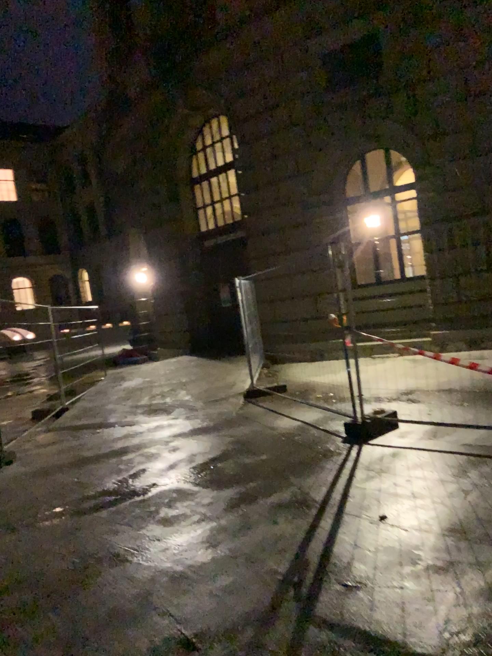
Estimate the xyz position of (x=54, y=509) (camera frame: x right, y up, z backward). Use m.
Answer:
(-1.54, -1.53, -4.41)

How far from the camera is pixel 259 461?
4988 millimetres

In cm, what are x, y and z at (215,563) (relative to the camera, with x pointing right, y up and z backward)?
(-17, -139, -312)

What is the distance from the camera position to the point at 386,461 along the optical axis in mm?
4574

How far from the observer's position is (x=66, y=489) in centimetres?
493

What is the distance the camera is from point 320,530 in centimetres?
342

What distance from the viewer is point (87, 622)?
8.82 ft

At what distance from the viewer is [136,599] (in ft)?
9.34

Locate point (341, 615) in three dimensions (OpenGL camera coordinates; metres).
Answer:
(0.44, -1.34, -2.49)

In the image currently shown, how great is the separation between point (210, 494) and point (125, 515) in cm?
66

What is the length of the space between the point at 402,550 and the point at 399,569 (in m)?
0.21

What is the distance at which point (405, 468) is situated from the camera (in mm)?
4340

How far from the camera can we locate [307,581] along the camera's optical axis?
282cm

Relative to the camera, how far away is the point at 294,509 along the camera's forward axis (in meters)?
3.80
